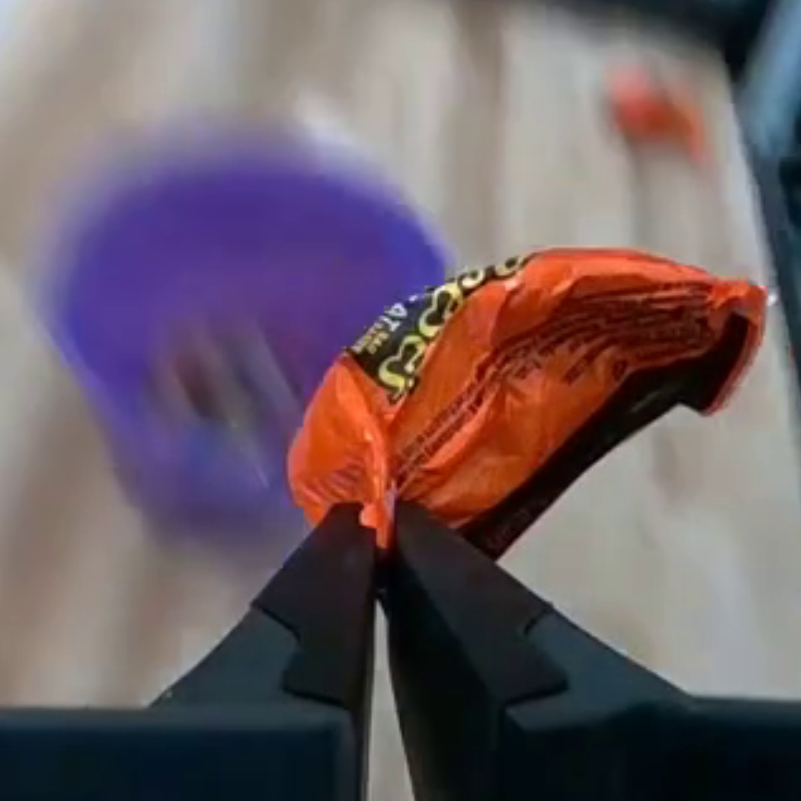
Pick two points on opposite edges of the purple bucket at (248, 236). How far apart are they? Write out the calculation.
Real size ≈ 15.4 cm
Edge pixels: (117, 455), (318, 155)
Size in pixels = √((318 - 117)² + (455 - 155)²) = 361 px
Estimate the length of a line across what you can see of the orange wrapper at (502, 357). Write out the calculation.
Real size ≈ 3.2 cm
Edge pixels: (451, 282), (581, 472)
Size in pixels = √((581 - 451)² + (472 - 282)²) = 230 px
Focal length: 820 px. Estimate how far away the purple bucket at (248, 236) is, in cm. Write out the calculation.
Distance = focal length × real size / size in pixels = 820 × 15.4 / 361 = 35.0 cm
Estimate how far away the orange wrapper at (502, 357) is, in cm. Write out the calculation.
Distance = focal length × real size / size in pixels = 820 × 3.2 / 230 = 11.4 cm
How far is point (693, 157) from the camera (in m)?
0.56
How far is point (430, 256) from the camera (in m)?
0.31
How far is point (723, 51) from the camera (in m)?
0.64
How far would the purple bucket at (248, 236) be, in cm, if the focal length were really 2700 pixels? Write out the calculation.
Distance = focal length × real size / size in pixels = 2700 × 15.4 / 361 = 115.2 cm
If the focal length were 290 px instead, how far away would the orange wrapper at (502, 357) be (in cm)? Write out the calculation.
Distance = focal length × real size / size in pixels = 290 × 3.2 / 230 = 4.0 cm
